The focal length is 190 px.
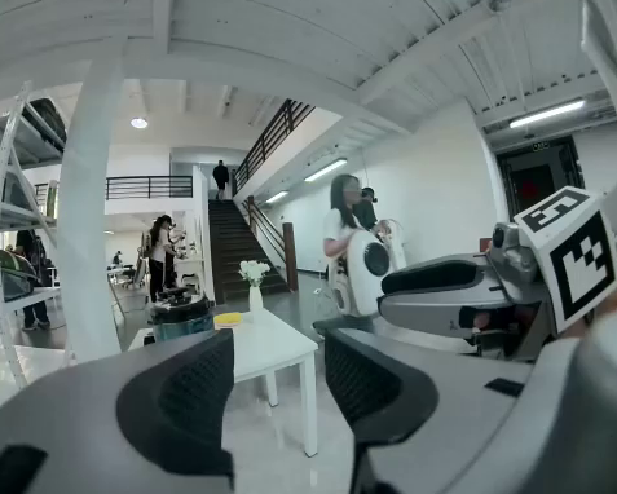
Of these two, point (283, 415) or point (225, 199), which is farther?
point (225, 199)

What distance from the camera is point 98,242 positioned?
2.603 feet

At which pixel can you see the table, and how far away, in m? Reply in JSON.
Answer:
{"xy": [264, 342], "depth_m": 0.838}

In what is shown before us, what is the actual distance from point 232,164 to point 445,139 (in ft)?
24.624

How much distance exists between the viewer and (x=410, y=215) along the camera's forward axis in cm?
297.2

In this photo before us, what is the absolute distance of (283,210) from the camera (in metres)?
6.150

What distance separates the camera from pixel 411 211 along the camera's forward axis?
294.0cm

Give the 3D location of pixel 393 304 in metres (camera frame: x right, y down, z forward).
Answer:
(0.073, 0.049, 0.162)

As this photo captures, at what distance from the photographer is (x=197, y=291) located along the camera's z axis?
372.3cm

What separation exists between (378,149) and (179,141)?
680.8cm

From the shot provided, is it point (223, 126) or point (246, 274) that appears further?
point (223, 126)

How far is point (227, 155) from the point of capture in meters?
7.065

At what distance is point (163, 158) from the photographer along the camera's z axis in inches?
218.36

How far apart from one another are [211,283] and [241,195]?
3770mm

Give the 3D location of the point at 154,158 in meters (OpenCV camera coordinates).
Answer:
(-5.501, -3.209, 5.328)

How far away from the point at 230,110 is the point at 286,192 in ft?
14.198

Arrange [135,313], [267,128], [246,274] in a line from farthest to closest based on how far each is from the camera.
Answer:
[267,128] > [135,313] > [246,274]

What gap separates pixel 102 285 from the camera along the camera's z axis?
2.646 feet
